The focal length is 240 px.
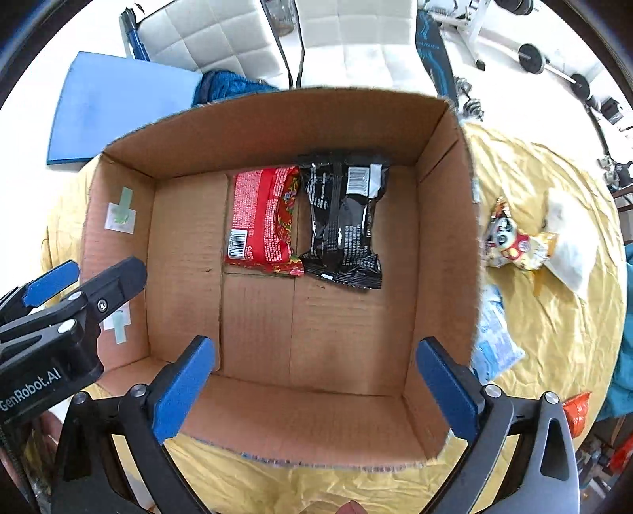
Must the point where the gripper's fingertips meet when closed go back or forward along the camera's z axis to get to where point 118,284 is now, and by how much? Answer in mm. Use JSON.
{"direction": "back", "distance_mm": 47}

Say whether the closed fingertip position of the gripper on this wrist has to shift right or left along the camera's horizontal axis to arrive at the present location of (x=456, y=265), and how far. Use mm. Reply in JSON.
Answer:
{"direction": "right", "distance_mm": 90}

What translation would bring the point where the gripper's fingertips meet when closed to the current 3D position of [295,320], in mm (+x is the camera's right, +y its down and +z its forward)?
(-19, 13, 100)

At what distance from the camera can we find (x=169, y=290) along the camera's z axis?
25.1cm

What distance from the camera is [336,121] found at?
0.522 ft

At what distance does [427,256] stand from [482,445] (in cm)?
16.8

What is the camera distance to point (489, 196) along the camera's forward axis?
0.21 meters

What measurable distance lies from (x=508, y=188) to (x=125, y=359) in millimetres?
492

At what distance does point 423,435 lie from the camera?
0.13m

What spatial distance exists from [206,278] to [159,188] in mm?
140

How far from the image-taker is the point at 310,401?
20.5 cm

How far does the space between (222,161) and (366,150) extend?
144 mm

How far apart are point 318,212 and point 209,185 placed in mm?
135

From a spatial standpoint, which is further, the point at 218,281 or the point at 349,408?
the point at 218,281

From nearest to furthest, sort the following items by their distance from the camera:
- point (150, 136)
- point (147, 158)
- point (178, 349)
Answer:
point (150, 136)
point (147, 158)
point (178, 349)

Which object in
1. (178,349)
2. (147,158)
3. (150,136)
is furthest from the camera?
(178,349)

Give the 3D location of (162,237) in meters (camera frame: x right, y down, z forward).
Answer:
(-0.184, -0.038, 0.253)

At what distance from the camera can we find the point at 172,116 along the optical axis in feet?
0.46

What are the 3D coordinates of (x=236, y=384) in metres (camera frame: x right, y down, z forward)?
(-0.082, 0.122, 0.227)

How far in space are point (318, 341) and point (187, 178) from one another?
235mm

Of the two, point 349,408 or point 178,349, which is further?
point 178,349

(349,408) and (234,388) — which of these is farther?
(234,388)

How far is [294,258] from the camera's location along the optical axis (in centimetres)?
21.2

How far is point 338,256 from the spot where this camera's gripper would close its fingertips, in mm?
84

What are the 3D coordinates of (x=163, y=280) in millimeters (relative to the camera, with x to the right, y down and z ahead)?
(-181, 15, 252)

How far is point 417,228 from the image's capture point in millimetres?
214

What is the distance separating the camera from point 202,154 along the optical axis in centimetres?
20.5
